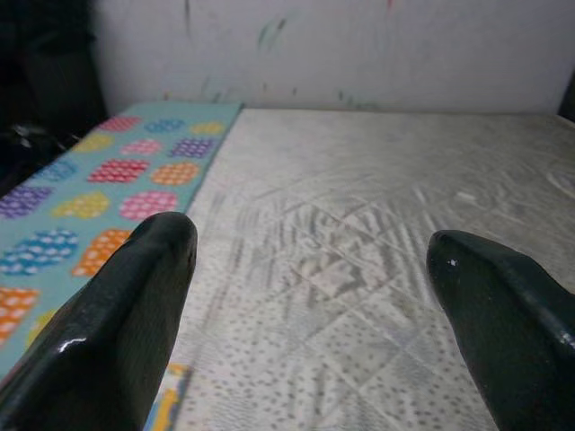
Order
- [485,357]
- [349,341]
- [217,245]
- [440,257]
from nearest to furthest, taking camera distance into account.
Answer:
[485,357], [440,257], [349,341], [217,245]

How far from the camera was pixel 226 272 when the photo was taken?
2.130 ft

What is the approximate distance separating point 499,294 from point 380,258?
63.2 cm

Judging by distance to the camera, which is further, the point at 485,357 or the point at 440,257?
the point at 440,257

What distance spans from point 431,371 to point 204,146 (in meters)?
0.865

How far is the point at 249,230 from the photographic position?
2.477 ft

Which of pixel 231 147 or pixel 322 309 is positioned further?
pixel 231 147

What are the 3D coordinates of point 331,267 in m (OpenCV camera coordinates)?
(0.072, 0.093, 0.663)

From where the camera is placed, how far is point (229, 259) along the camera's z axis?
0.680 m

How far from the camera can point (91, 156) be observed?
1027 mm

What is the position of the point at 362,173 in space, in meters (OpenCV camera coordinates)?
(0.190, -0.112, 0.978)

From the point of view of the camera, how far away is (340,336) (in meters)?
0.537

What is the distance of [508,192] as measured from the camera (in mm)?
910

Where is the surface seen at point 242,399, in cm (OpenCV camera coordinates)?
(-6.1, 22.9, 45.6)

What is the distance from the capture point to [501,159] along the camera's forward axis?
42.35 inches

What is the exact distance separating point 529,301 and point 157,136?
121.7 cm

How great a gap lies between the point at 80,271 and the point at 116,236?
104mm

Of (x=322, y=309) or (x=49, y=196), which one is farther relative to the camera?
(x=49, y=196)

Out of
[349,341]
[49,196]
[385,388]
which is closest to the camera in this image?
[385,388]

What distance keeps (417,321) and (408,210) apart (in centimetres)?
32.2

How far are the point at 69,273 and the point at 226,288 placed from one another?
0.280 metres

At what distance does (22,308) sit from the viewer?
57.0 cm

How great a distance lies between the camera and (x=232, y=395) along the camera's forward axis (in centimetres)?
46.1
